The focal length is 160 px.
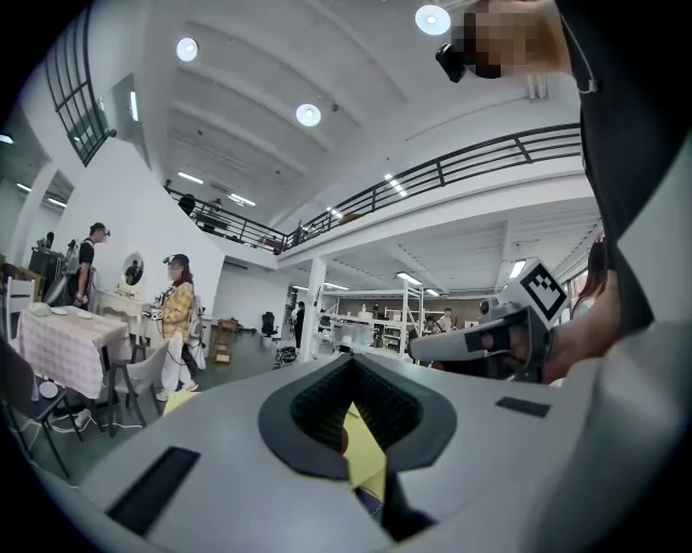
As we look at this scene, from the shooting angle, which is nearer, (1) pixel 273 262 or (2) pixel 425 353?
(2) pixel 425 353

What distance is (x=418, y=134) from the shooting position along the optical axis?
9.013ft

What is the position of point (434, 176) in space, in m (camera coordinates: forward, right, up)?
(2.308, 1.442, 1.616)

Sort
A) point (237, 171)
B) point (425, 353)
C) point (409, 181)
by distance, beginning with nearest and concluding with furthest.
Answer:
1. point (425, 353)
2. point (409, 181)
3. point (237, 171)

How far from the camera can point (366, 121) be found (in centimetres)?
349.9

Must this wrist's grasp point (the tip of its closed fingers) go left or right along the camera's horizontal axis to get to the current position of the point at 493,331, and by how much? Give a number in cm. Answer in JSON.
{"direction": "right", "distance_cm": 13.6}

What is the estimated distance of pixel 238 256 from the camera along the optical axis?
4345 mm

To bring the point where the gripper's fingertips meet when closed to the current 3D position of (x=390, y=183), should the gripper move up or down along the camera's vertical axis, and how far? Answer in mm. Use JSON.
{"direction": "up", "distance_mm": 1862}

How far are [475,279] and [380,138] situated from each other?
16.096 feet

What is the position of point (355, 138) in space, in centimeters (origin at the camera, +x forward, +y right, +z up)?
(403.4, 22.4, 399.2)

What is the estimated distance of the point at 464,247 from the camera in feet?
9.050

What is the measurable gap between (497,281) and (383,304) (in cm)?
437.1

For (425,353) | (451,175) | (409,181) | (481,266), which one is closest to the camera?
(425,353)

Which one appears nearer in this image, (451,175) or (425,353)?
(425,353)

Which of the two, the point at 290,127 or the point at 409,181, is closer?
the point at 409,181

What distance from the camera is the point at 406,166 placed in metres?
4.062

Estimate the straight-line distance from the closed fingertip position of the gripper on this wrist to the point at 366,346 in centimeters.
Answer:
259.2

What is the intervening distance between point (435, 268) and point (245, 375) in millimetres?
4776

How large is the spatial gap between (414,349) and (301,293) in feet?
24.601

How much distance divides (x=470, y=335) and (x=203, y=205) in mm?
6138

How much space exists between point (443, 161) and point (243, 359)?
525.2cm

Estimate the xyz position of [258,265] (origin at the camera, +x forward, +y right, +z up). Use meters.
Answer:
(4.849, -2.835, 0.256)

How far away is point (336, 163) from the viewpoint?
4.552 metres

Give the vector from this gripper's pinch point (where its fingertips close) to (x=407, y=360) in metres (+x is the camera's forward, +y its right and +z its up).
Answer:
(1.944, 0.824, -1.170)

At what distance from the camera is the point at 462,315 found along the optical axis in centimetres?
563.8

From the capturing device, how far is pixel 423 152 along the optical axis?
322.4 cm

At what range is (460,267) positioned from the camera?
3690 mm
